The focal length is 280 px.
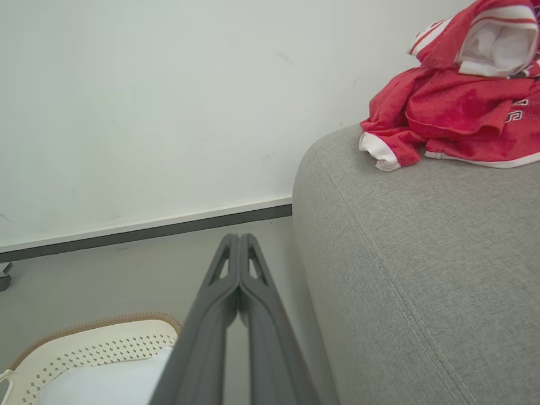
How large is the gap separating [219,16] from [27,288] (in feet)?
2.933

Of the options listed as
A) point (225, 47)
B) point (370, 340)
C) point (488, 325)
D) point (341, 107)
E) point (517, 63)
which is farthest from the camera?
point (341, 107)

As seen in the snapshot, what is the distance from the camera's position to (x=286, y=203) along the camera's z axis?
0.830m

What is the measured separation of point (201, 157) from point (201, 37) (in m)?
0.270

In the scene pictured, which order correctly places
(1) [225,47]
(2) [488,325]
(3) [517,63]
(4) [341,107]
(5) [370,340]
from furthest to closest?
(4) [341,107] > (1) [225,47] > (3) [517,63] > (5) [370,340] > (2) [488,325]

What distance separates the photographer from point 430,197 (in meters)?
0.286

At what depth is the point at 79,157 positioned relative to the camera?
2.281ft

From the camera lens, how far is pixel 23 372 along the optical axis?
1.246 feet

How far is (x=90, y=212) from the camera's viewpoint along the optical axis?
2.571ft

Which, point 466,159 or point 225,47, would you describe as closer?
point 466,159

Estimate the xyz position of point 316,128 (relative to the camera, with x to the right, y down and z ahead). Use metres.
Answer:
(0.115, -0.185, 0.733)

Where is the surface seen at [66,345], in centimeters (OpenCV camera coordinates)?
(-35.4, 24.7, 42.6)

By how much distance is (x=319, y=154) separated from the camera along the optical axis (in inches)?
17.80

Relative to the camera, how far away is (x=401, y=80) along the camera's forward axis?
0.343 meters

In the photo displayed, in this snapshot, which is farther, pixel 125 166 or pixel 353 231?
pixel 125 166

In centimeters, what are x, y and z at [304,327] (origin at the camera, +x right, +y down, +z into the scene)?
(6.8, 25.3, 55.4)

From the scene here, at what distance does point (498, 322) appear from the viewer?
0.184m

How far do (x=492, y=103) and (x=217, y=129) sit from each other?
545 millimetres

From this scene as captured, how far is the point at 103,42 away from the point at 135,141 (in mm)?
220

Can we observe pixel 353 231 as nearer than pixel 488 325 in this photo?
No

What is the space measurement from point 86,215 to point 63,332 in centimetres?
46.0

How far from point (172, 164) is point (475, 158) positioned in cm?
64.4

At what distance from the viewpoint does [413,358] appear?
0.656ft
